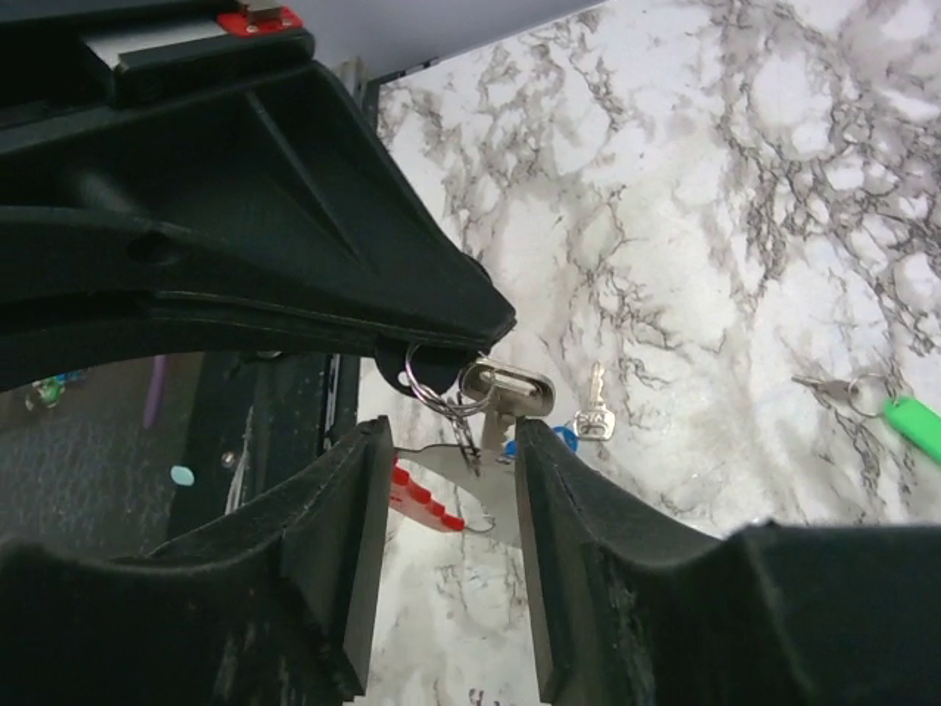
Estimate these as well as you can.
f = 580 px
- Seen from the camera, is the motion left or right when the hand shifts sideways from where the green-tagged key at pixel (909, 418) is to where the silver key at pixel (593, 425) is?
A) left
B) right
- A) left
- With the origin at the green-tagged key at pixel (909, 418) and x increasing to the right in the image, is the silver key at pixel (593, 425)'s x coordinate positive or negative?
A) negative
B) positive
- A) negative
